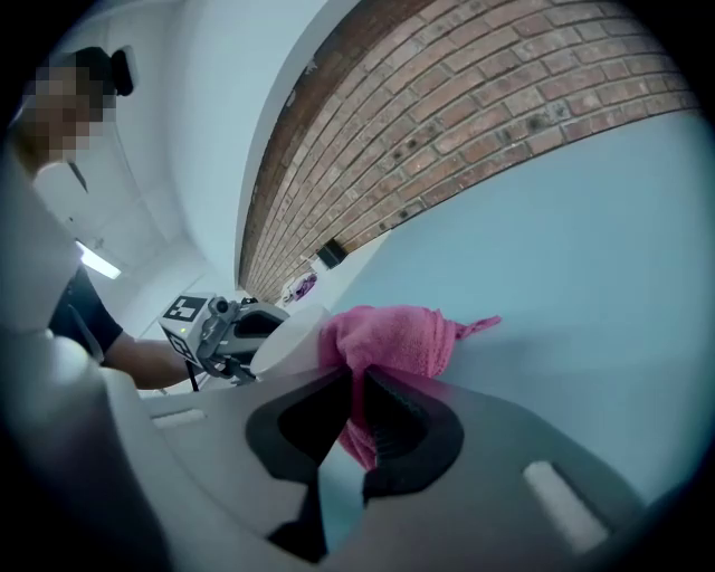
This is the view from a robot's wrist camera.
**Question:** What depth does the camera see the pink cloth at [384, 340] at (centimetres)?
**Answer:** Approximately 10.3 centimeters

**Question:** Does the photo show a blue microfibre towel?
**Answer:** No

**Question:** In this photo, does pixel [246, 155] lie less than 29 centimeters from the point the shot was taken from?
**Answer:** No

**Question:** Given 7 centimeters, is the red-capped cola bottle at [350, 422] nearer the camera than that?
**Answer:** Not found

